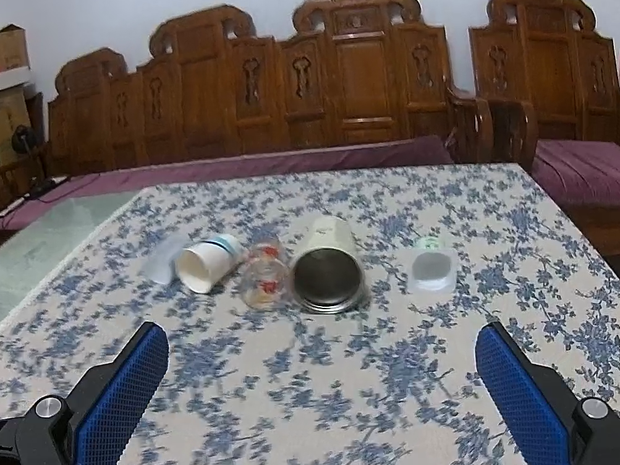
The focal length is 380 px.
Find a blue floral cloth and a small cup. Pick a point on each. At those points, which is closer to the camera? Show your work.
Blue floral cloth: at (339, 453), depth ≈ 28.8 cm
Small cup: at (205, 263), depth ≈ 50.5 cm
Depths: 28.8 < 50.5
Closer to the camera: blue floral cloth
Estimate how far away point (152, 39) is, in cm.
154.2
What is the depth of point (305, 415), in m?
0.330
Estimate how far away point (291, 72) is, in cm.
149.8
